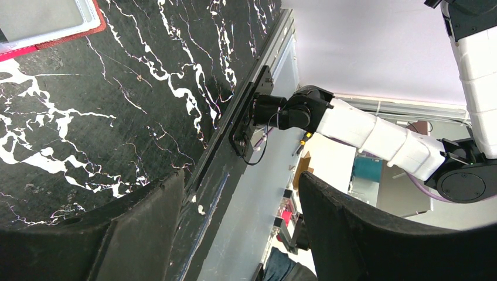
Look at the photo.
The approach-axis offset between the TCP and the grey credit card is 7.9 centimeters.
